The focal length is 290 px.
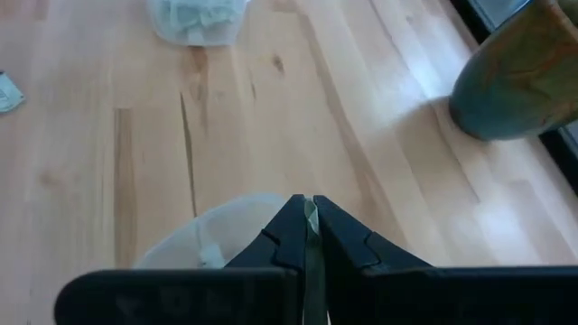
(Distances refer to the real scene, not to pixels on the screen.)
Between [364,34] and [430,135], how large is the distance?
128 millimetres

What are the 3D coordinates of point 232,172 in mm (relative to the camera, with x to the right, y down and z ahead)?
(-36, 8, 197)

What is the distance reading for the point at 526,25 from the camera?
0.673ft

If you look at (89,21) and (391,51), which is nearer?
(89,21)

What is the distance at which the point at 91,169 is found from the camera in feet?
0.570

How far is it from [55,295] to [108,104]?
11.6 centimetres

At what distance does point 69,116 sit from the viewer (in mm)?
184

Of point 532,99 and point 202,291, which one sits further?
point 532,99

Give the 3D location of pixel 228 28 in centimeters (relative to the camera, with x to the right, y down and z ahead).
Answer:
(-4.5, -10.2, 22.5)

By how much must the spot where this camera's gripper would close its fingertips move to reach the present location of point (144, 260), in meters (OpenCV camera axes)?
(-0.088, 0.035, 0.050)

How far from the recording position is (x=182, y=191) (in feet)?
0.598

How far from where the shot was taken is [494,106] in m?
0.236

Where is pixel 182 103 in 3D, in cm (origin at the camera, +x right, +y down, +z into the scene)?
(-7.5, -4.2, 21.1)

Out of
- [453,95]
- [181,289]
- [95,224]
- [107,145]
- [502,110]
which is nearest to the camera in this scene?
[181,289]

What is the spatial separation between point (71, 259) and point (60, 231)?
1.7cm

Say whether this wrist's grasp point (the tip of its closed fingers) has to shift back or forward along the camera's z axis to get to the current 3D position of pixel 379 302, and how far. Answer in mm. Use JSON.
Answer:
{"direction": "back", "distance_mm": 59}

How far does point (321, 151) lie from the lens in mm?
225

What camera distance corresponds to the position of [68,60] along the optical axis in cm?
20.1

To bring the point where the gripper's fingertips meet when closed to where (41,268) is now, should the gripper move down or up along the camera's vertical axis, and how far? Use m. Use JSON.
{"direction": "down", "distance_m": 0.035}

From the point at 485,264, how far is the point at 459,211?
0.135 ft

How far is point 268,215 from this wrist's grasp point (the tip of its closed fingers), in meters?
0.085

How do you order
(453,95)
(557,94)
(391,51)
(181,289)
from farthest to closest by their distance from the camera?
(391,51)
(453,95)
(557,94)
(181,289)

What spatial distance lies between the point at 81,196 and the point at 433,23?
0.401 metres

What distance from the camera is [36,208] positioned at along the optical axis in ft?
0.514

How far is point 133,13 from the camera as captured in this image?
0.772ft

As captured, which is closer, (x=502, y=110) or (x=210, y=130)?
(x=210, y=130)

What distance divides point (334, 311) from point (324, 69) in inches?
8.91
